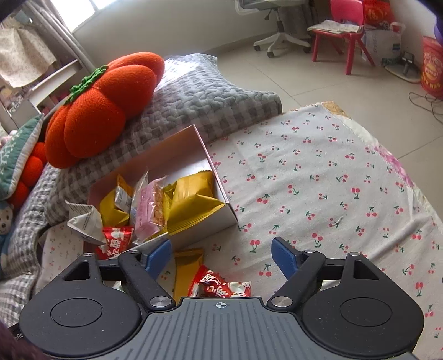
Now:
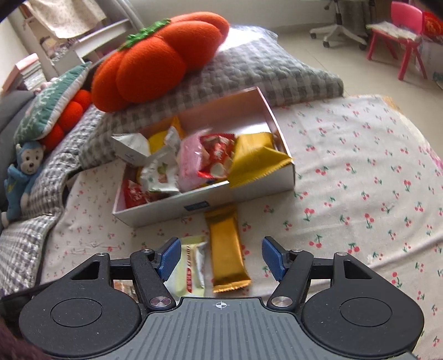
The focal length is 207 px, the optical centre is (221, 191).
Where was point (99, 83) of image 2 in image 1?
[49, 142]
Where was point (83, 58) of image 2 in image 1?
[38, 106]
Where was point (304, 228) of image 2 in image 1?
[252, 260]
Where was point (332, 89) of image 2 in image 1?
[270, 108]
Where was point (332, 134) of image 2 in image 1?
[272, 158]
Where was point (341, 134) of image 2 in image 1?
[281, 155]
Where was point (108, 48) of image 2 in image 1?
[61, 91]
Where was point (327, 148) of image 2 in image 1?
[268, 173]
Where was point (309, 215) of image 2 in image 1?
[255, 246]
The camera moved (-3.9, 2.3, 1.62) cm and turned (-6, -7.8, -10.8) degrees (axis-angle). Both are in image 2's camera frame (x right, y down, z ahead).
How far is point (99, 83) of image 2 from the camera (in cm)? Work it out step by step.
Same point in image 1: (49, 142)
Lens distortion: too large to triangulate
Estimated depth ≈ 34.3 cm
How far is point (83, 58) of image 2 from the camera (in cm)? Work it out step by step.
Same point in image 1: (38, 106)
Lens distortion: too large to triangulate
Estimated depth ≈ 94.7 cm
